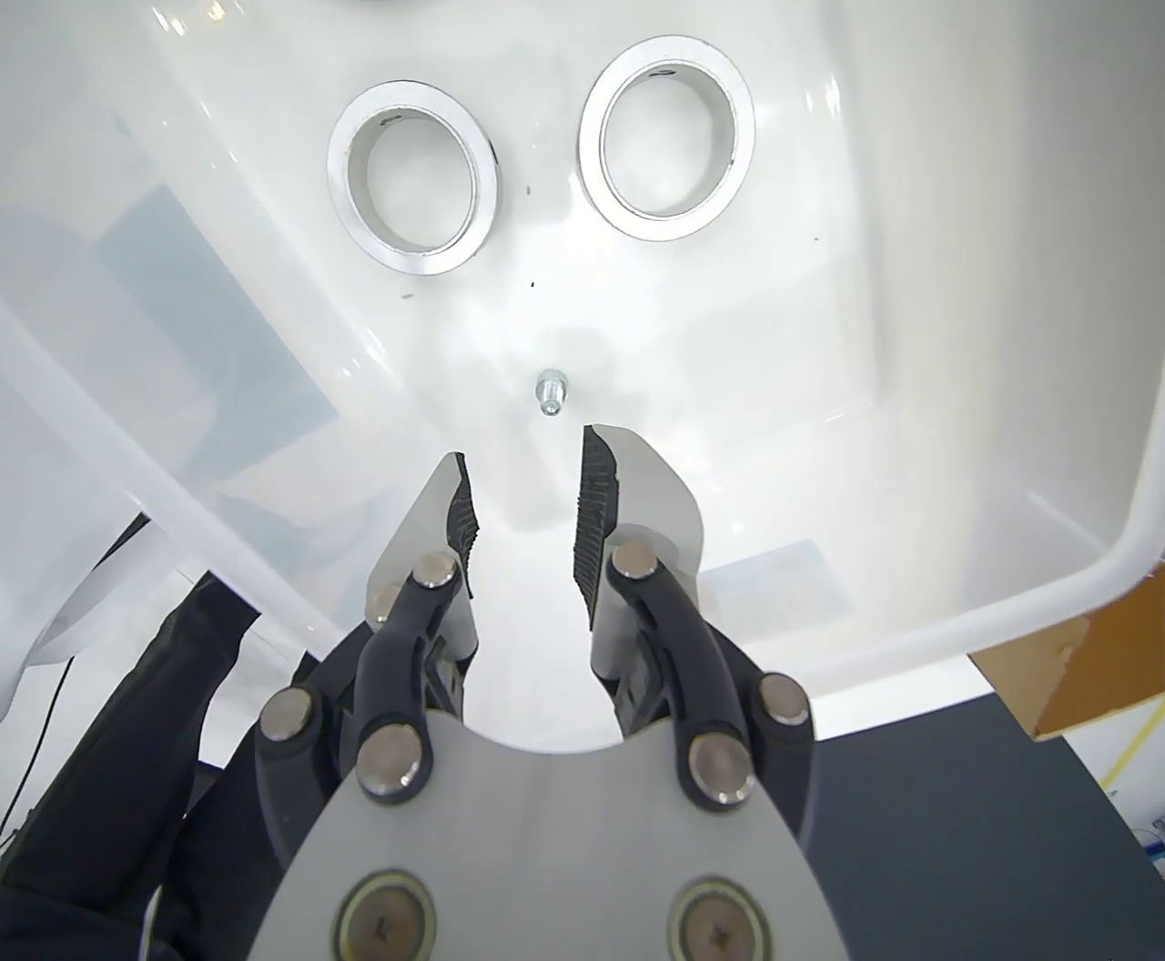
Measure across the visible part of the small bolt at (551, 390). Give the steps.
Real span ≈ 1.8 cm
Edges: (551, 369), (551, 416)
Span in the image = 416 - 369 = 47 px
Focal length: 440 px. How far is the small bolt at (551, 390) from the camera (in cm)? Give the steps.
Depth = focal length · real span / span in the image = 440 · 1.8 / 47 = 16.9 cm
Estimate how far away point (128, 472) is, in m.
0.08
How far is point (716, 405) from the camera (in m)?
0.18
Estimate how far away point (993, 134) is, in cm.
12.4
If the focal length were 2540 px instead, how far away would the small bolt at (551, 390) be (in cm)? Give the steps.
Depth = focal length · real span / span in the image = 2540 · 1.8 / 47 = 97.3 cm
